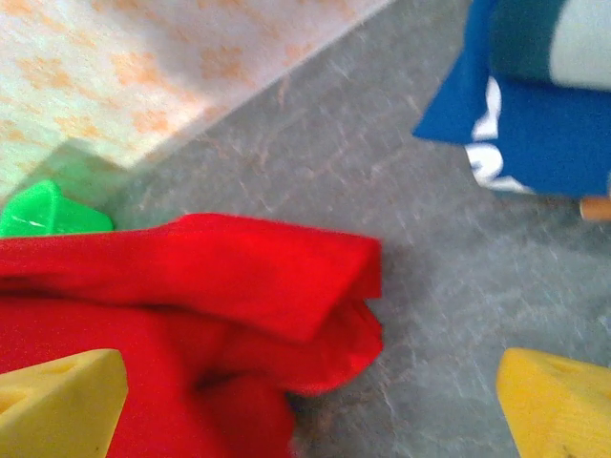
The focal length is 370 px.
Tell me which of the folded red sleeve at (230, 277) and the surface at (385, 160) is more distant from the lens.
The surface at (385, 160).

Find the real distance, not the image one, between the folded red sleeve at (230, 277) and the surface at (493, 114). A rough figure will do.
Roughly 16cm.

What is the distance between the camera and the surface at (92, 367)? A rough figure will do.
Roughly 8cm.

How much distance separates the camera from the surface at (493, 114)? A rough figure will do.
Roughly 15cm.

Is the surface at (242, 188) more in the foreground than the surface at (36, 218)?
Yes.

